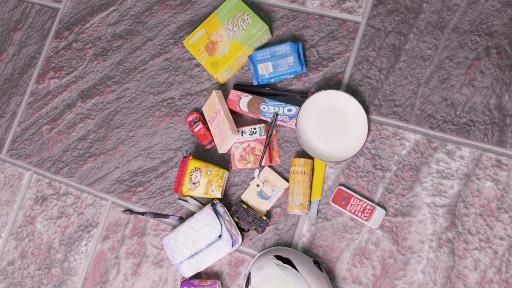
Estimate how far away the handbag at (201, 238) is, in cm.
95.7
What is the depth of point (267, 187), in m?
0.981
